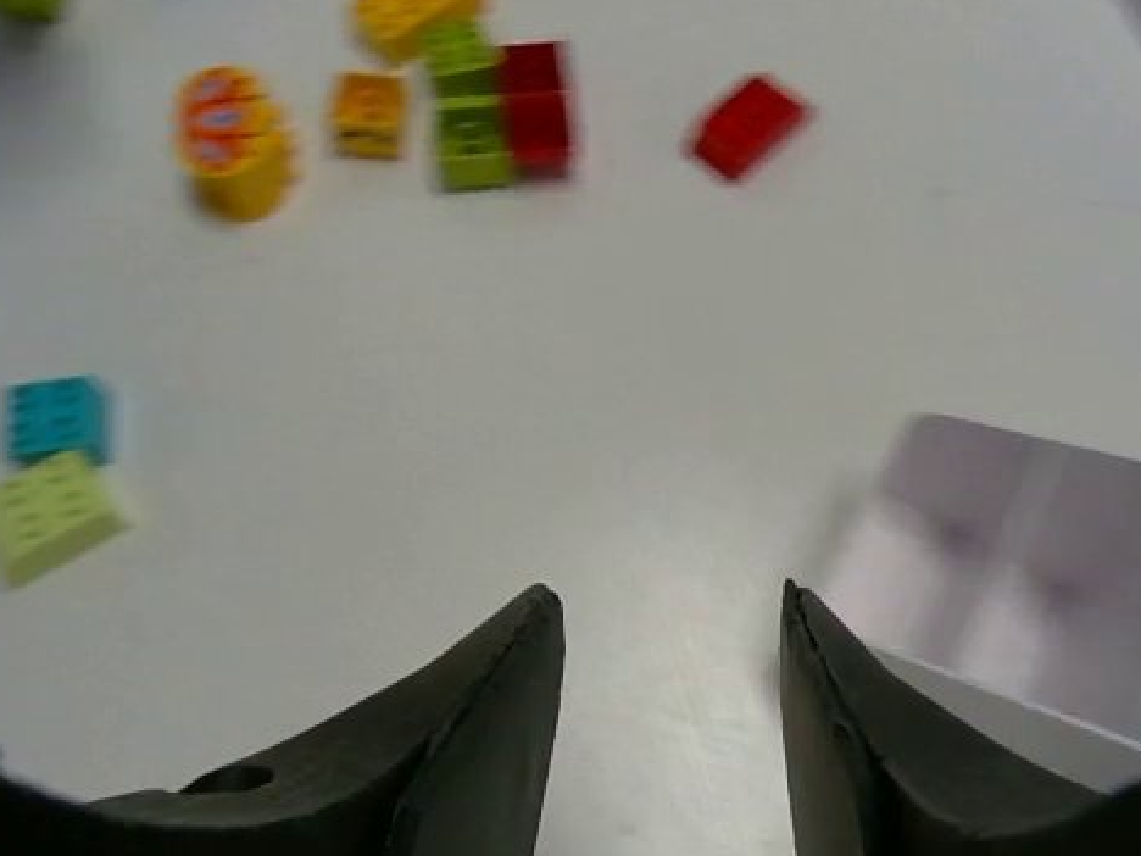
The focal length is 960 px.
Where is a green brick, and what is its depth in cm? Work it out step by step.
Position in the image: (45, 515)
Edge pixels: (22, 475), (69, 560)
Span in the image = sqrt((69 - 22)^2 + (560 - 475)^2) = 97 px
True span: about 3.6 cm
Depth = focal length * true span / span in the image = 960 * 3.6 / 97 = 35.6 cm
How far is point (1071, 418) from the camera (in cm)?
43.4
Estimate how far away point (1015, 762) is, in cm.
8.4
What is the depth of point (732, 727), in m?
0.367
